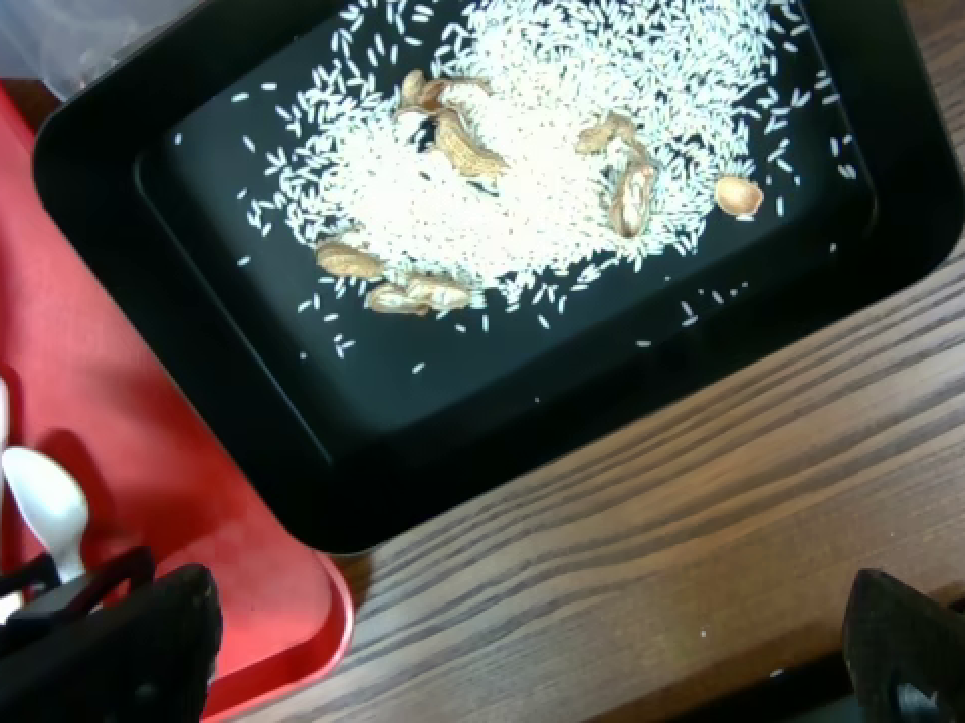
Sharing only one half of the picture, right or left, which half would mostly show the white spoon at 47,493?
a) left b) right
a
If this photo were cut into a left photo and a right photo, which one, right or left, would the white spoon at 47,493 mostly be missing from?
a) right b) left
a
